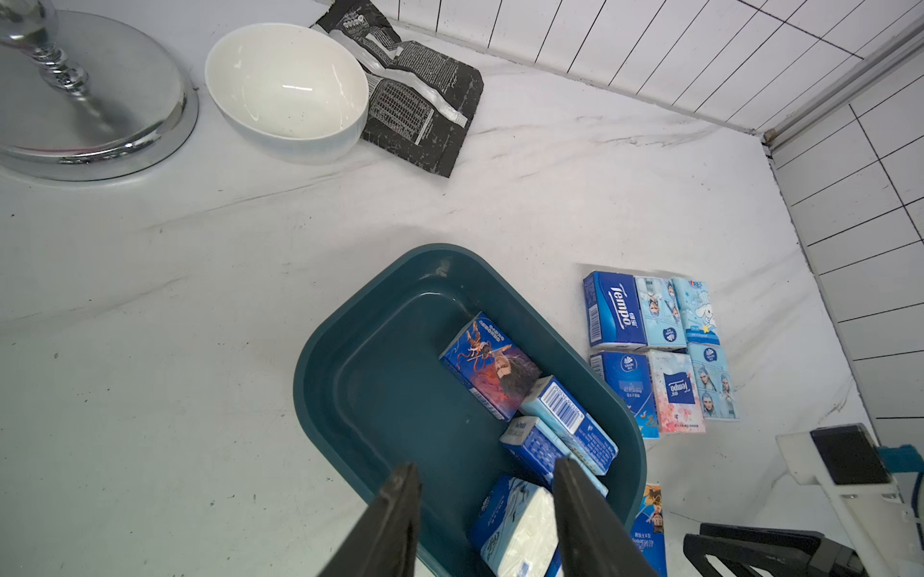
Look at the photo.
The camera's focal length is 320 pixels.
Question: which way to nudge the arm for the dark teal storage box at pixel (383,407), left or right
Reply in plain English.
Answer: With the gripper as reference, the dark teal storage box sits to the left.

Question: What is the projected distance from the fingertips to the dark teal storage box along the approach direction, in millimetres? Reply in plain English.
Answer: Counting only the direction the gripper points, the dark teal storage box is ahead of the jaw tips by 128 millimetres.

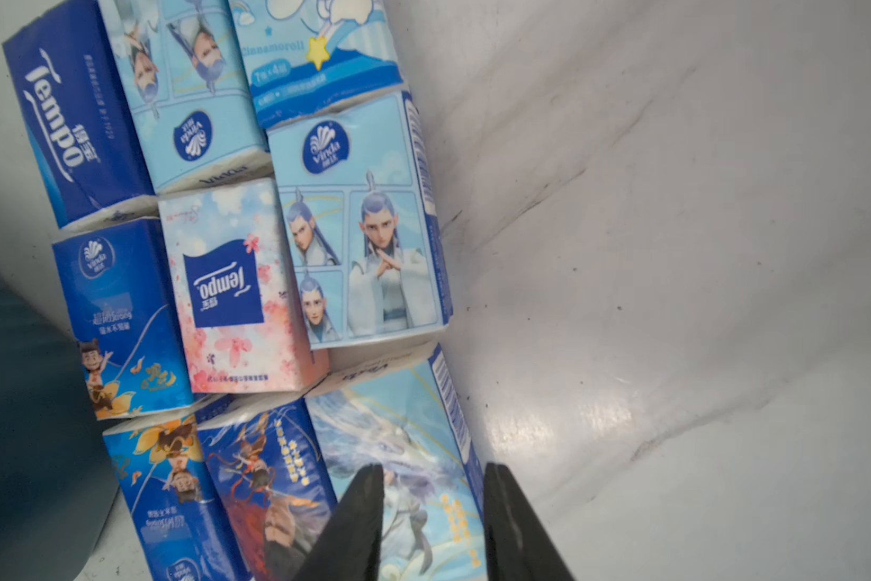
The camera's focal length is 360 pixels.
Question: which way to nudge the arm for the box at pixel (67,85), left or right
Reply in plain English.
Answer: With the gripper as reference, the box at pixel (67,85) sits to the left.

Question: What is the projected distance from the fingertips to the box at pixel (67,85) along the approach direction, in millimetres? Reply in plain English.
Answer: Counting only the direction the gripper points, the box at pixel (67,85) is ahead of the jaw tips by 89 millimetres.

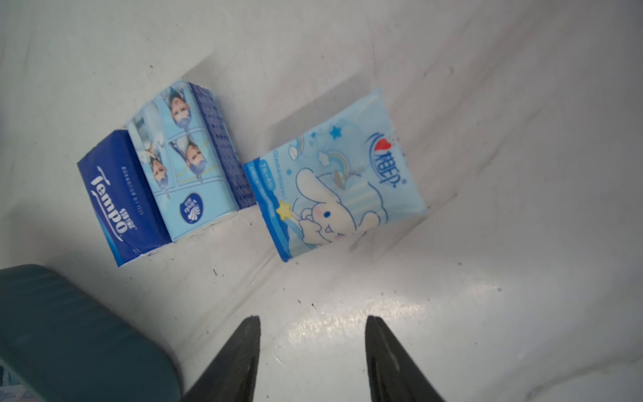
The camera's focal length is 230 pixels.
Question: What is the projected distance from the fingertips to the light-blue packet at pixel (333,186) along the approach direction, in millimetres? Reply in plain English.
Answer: Counting only the direction the gripper points, the light-blue packet at pixel (333,186) is ahead of the jaw tips by 32 millimetres.

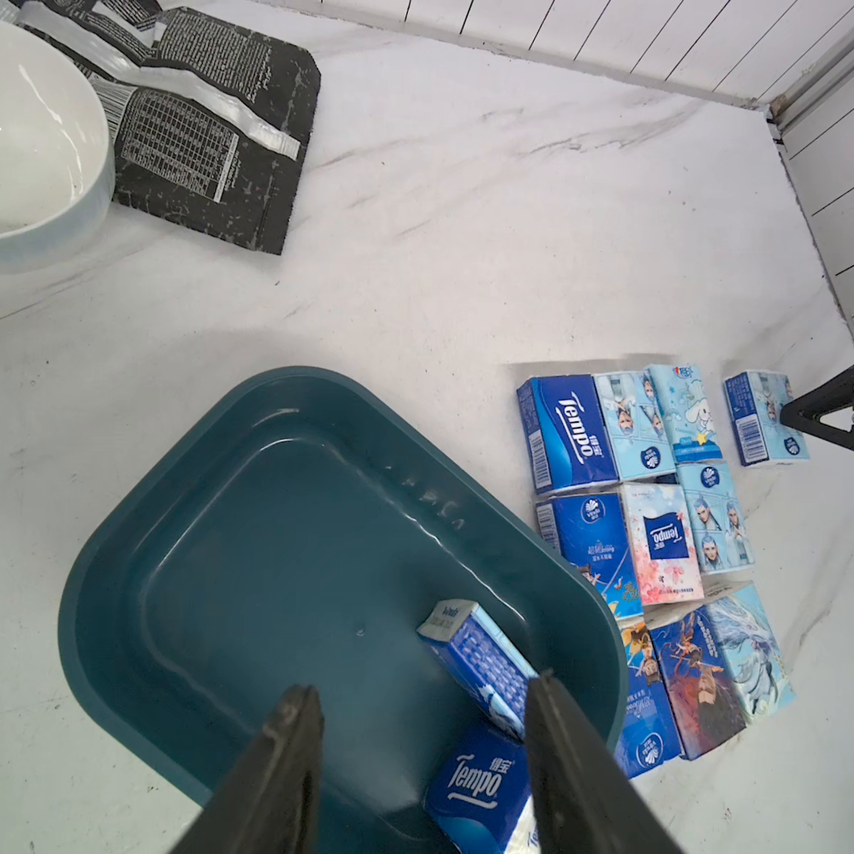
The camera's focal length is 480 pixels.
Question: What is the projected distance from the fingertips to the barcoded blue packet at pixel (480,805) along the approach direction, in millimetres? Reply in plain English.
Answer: Counting only the direction the gripper points, the barcoded blue packet at pixel (480,805) is ahead of the jaw tips by 58 millimetres.

